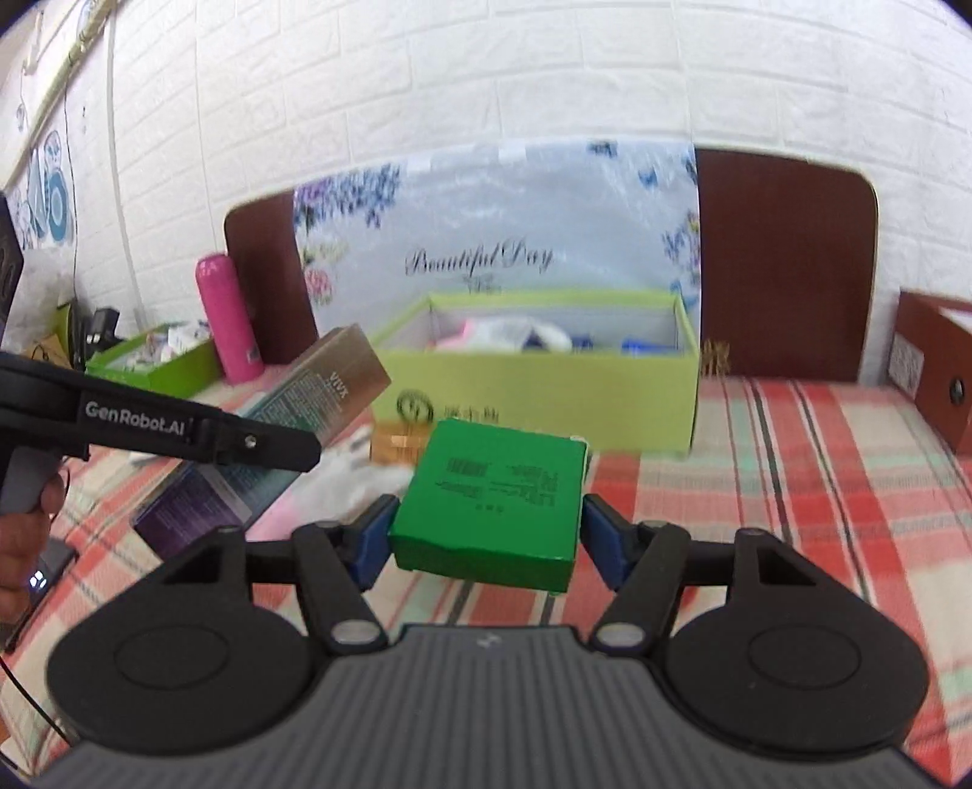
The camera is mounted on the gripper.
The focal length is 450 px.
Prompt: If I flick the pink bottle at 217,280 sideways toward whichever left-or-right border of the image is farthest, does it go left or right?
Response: right

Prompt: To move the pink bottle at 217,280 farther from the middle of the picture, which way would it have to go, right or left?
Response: left

